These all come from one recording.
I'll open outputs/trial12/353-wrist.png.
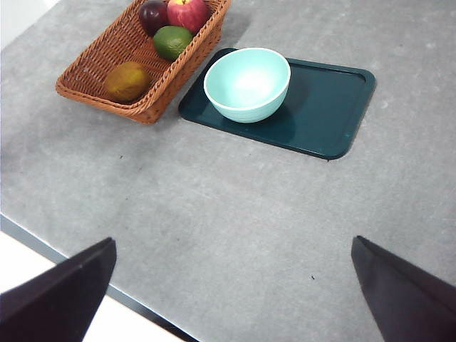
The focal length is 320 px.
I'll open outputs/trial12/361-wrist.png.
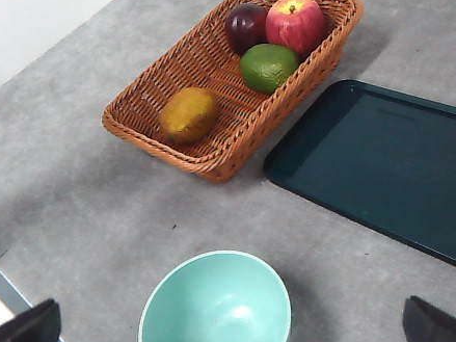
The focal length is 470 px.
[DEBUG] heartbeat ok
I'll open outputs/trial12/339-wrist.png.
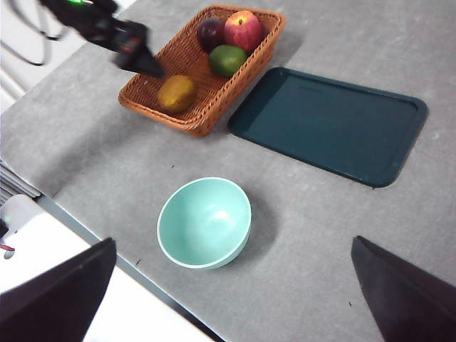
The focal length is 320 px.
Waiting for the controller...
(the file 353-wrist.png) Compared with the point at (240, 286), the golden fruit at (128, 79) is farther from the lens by 15.0 cm.
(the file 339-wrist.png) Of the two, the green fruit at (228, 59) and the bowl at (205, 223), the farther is the green fruit.
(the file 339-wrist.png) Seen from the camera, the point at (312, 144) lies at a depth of 47.5 cm.
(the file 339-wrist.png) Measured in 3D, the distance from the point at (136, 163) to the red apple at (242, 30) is 29.5 cm.
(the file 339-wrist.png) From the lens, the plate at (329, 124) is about 48.7 cm away.
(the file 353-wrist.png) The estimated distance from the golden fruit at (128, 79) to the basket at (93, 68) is 10.0 cm.
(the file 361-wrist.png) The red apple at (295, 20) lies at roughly 53.9 cm from the camera.
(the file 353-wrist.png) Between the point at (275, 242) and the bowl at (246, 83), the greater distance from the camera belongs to the bowl at (246, 83).
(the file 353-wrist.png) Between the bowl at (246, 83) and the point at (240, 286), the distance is 29.7 cm.
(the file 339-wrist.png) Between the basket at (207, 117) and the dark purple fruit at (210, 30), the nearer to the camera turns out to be the basket.
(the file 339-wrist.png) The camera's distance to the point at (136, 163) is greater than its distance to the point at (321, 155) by 8.3 cm.
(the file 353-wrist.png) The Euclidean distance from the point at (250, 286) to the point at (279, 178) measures 13.8 cm.
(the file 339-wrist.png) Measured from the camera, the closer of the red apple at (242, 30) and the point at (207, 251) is the point at (207, 251).
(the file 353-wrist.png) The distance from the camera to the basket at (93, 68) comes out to 55.5 cm.
